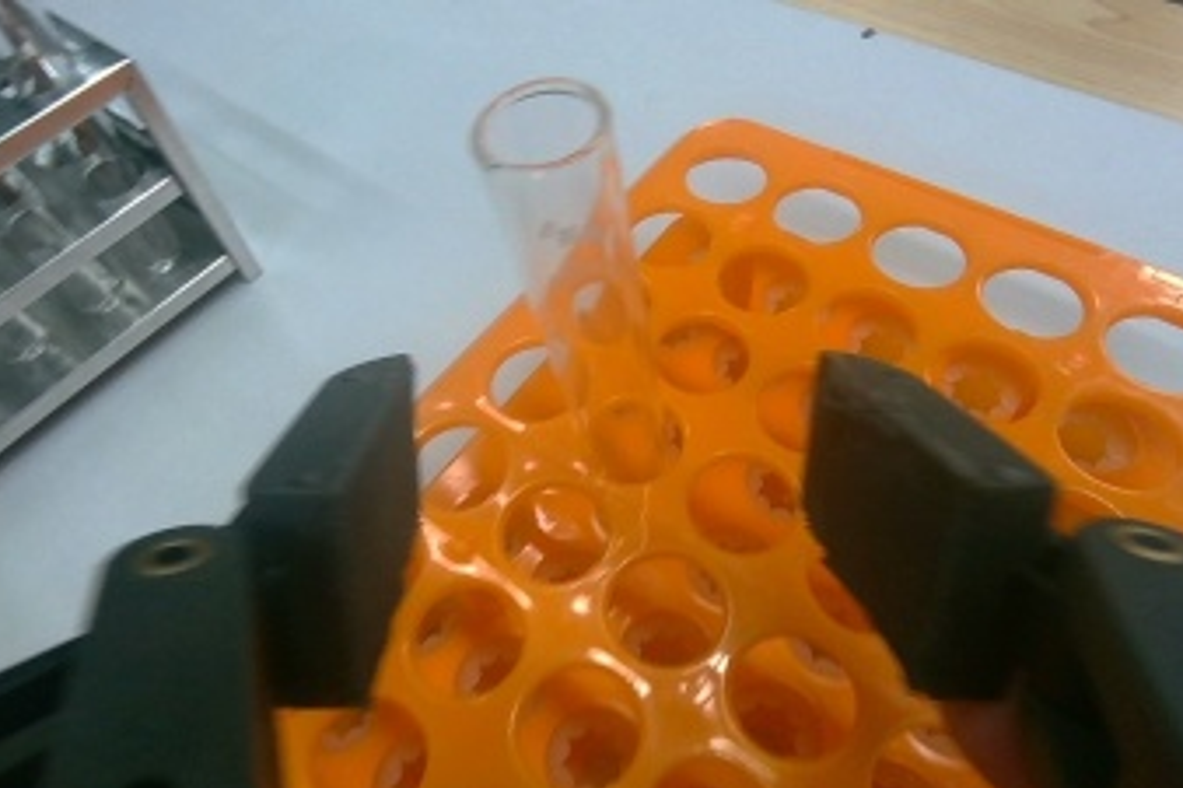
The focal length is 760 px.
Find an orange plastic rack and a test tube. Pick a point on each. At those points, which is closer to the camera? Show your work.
Orange plastic rack: at (638, 688), depth ≈ 11.4 cm
Test tube: at (540, 131), depth ≈ 8.3 cm
Compare the depths: 8.3 < 11.4
Closer to the camera: test tube
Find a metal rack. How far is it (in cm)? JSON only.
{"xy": [169, 197], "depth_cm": 20.6}
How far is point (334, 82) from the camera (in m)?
0.291
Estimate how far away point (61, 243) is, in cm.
19.5
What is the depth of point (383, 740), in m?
0.116
